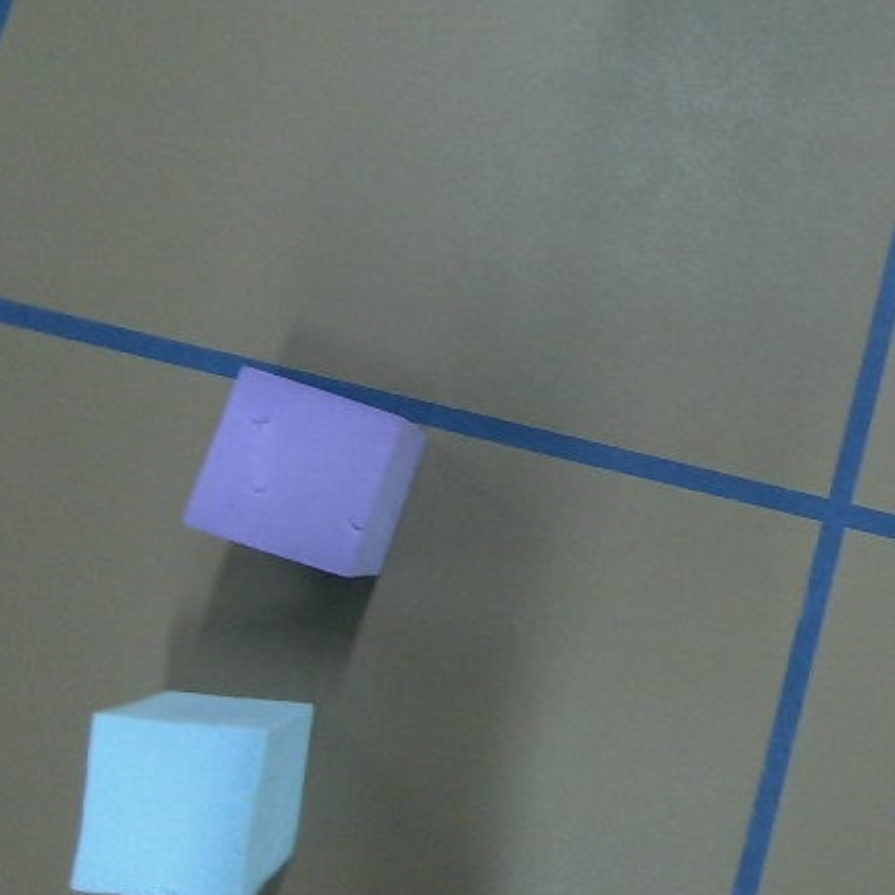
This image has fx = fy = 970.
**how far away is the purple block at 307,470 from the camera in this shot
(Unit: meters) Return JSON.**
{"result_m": 0.342}

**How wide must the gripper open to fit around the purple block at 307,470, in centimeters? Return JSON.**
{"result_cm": 7.2}

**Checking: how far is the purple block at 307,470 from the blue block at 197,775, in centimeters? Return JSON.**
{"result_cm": 10.8}

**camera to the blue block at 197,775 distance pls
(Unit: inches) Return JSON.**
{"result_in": 12.7}

